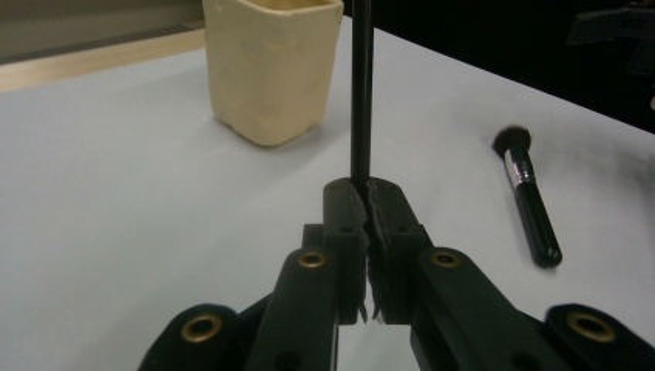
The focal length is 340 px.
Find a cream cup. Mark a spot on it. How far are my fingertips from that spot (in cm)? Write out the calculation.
Where the fingertips would meet: pixel (356, 208), depth: about 11.4 cm
Cream cup: pixel (272, 65), depth: about 22.7 cm
Forward = object depth - fingertip depth = 22.7 - 11.4 = 11.3 cm
Right of the fingertips: about -4.7 cm
Down from the fingertips: about -8.9 cm
Total distance = sqrt(forward^2 + right^2 + down^2) = sqrt(11.3^2 + (-4.7)^2 + (-8.9)^2) = 15.1 cm
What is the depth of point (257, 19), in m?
0.210
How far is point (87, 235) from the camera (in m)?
0.194
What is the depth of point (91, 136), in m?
0.256
